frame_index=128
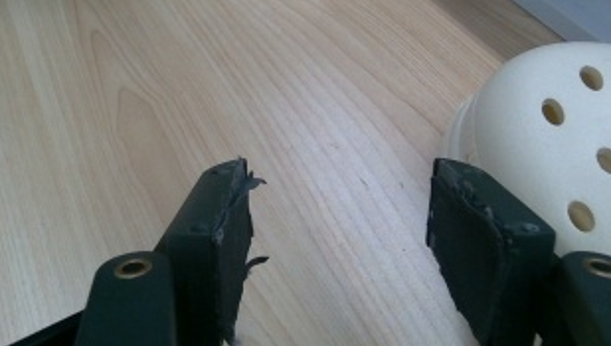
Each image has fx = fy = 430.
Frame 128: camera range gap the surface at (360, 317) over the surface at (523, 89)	3.4 cm
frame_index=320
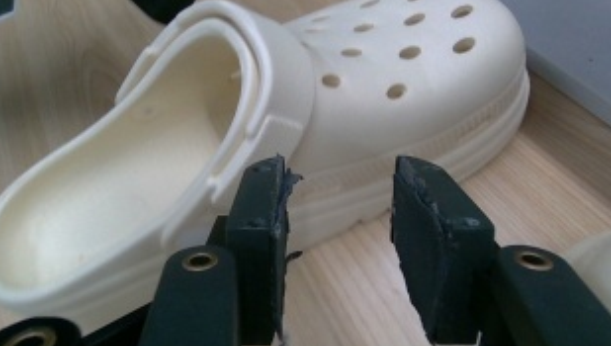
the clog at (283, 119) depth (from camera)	13.8 cm
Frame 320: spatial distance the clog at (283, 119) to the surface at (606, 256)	10.6 cm
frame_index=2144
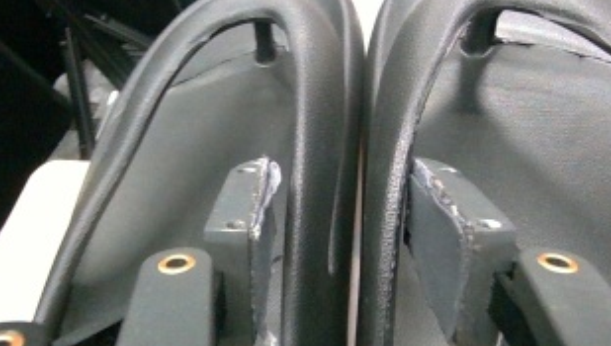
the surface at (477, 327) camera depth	7.9 cm
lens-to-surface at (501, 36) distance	17.2 cm
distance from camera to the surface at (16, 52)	119.9 cm
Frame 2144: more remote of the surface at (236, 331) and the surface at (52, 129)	the surface at (52, 129)
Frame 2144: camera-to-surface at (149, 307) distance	6.3 cm
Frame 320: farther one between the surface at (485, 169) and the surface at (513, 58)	the surface at (485, 169)
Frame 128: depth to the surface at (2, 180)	23.0 cm
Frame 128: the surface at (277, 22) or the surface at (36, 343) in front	the surface at (36, 343)
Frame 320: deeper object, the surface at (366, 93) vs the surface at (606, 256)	the surface at (366, 93)
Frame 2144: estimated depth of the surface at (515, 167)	15.2 cm
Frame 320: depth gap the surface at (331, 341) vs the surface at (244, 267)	10.8 cm
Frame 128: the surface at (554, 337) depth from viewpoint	6.8 cm
